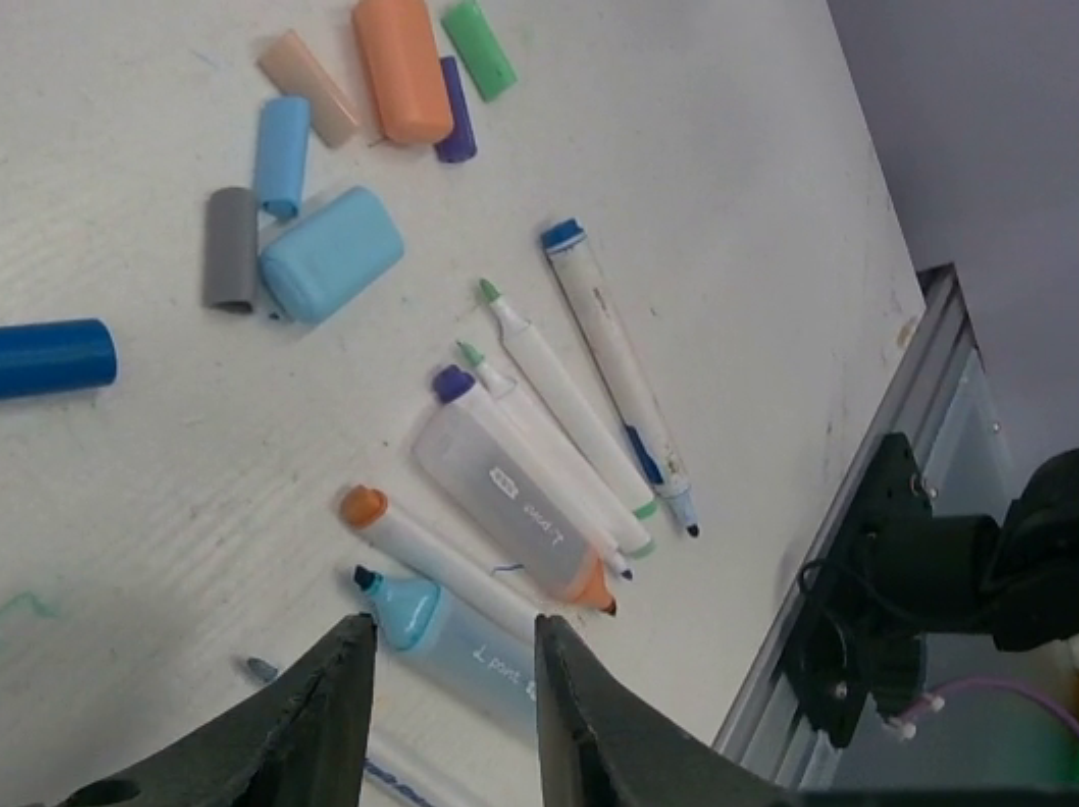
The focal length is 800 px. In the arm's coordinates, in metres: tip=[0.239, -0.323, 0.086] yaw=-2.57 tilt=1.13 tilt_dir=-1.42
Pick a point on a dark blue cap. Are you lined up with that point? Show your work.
Dark blue cap: pixel (47, 357)
Going straight down, the gripper lands at: (266, 619)
Gap right in the image ≈ -0.058 m
Gap up in the image ≈ 0.055 m
Image right, in the arm's axes = (cos(yaw), sin(yaw)) = (cos(-2.57), sin(-2.57)) = (-0.841, -0.541)
Image up, in the arm's axes = (-sin(yaw), cos(yaw)) = (0.541, -0.841)
Move = gap right · image right + gap up · image up = -0.058 · (-0.841, -0.541) + 0.055 · (0.541, -0.841) = (0.079, -0.015) m
New position = tip + move = (0.239, -0.323) + (0.079, -0.015) = (0.318, -0.338) m
Length of the move = √(0.079² + (-0.015)²) = 0.080 m
Lined up (within 0.02 m)? 0.080 ≥ 0.02, so no
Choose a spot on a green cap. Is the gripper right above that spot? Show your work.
Green cap: pixel (474, 35)
Going straight down, the gripper lands at: (266, 619)
Gap right in the image ≈ 0.060 m
Gap up in the image ≈ 0.192 m
Image right, in the arm's axes = (cos(yaw), sin(yaw)) = (cos(-2.57), sin(-2.57)) = (-0.841, -0.541)
Image up, in the arm's axes = (-sin(yaw), cos(yaw)) = (0.541, -0.841)
Move = gap right · image right + gap up · image up = 0.060 · (-0.841, -0.541) + 0.192 · (0.541, -0.841) = (0.053, -0.194) m
New position = tip + move = (0.239, -0.323) + (0.053, -0.194) = (0.292, -0.517) m
Length of the move = √(0.053² + (-0.194)²) = 0.201 m
Lined up (within 0.02 m)? 0.201 ≥ 0.02, so no
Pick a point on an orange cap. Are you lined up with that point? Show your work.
Orange cap: pixel (364, 504)
Going straight down, the gripper lands at: (266, 619)
Gap right in the image ≈ 0.024 m
Gap up in the image ≈ 0.032 m
Image right, in the arm's axes = (cos(yaw), sin(yaw)) = (cos(-2.57), sin(-2.57)) = (-0.841, -0.541)
Image up, in the arm's axes = (-sin(yaw), cos(yaw)) = (0.541, -0.841)
Move = gap right · image right + gap up · image up = 0.024 · (-0.841, -0.541) + 0.032 · (0.541, -0.841) = (-0.003, -0.040) m
New position = tip + move = (0.239, -0.323) + (-0.003, -0.040) = (0.236, -0.363) m
Length of the move = √((-0.003)² + (-0.040)²) = 0.040 m
Lined up (within 0.02 m)? 0.040 ≥ 0.02, so no
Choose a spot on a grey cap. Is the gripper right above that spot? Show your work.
Grey cap: pixel (233, 208)
Going straight down, the gripper lands at: (266, 619)
Gap right in the image ≈ -0.018 m
Gap up in the image ≈ 0.103 m
Image right, in the arm's axes = (cos(yaw), sin(yaw)) = (cos(-2.57), sin(-2.57)) = (-0.841, -0.541)
Image up, in the arm's axes = (-sin(yaw), cos(yaw)) = (0.541, -0.841)
Move = gap right · image right + gap up · image up = -0.018 · (-0.841, -0.541) + 0.103 · (0.541, -0.841) = (0.071, -0.077) m
New position = tip + move = (0.239, -0.323) + (0.071, -0.077) = (0.310, -0.400) m
Length of the move = √(0.071² + (-0.077)²) = 0.105 m
Lined up (within 0.02 m)? 0.105 ≥ 0.02, so no
